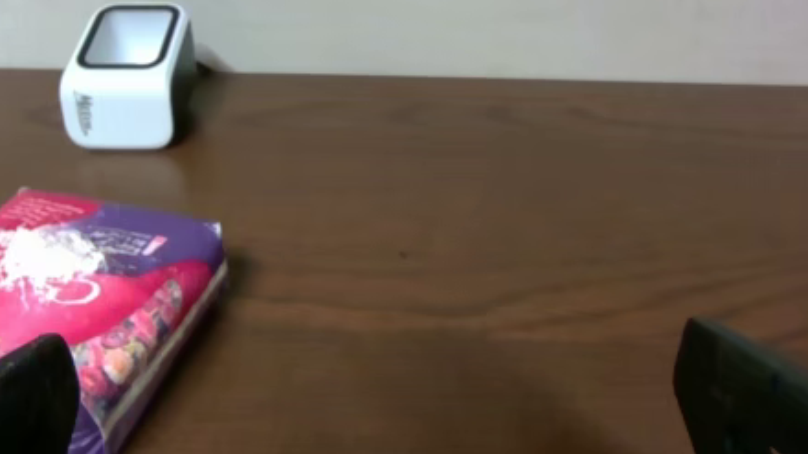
Query: Which of the small white box-shaped barcode scanner seen at (125, 83) or the pink-purple package seen at (85, 269) would a ball rolled straight from the camera at constant speed hit first, if aimed at each in turn?
Result: the pink-purple package
Query: Viewed upside down, would the small white box-shaped barcode scanner seen at (125, 83) look higher in the photo than the pink-purple package seen at (85, 269)?
Result: no
Query: Does a leftward nudge carry the pink-purple package seen at (85, 269) toward the centre or away from the centre of the image?
Result: away from the centre
Query: Is the pixel column number of the pink-purple package seen at (85, 269) higher than that of the image's centre column?
Result: no
Query: The small white box-shaped barcode scanner seen at (125, 83) would fall on which page of a book spread, left or right, if the image is printed as-is?
Result: left
Query: Which of the pink-purple package seen at (85, 269) or the small white box-shaped barcode scanner seen at (125, 83) would a wiper moving upward from the image's bottom border reach sooner?
Result: the pink-purple package
